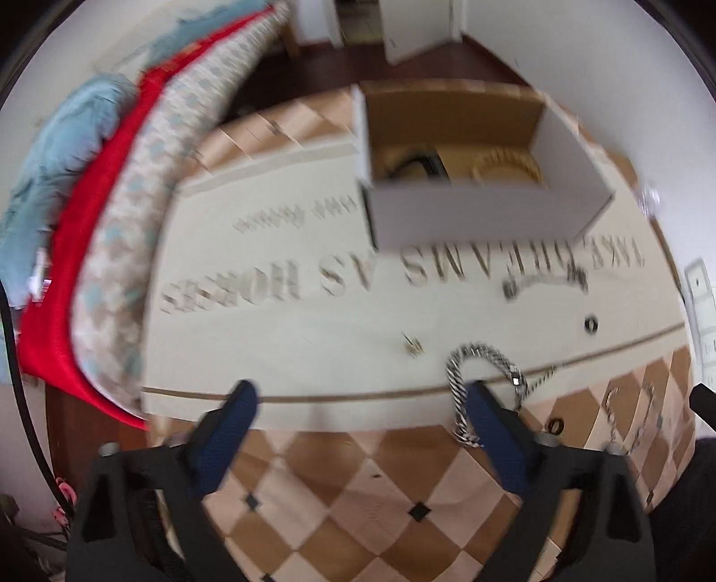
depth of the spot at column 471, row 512 134 millimeters.
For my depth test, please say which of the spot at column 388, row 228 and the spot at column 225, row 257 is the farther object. The spot at column 225, row 257.
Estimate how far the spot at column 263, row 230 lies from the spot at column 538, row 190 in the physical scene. 213 millimeters.
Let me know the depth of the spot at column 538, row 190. 128 millimeters.
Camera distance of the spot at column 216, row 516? 149 millimeters.
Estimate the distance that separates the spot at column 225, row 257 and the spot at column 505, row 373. 242 millimeters.
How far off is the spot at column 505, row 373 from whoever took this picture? 162 millimeters.
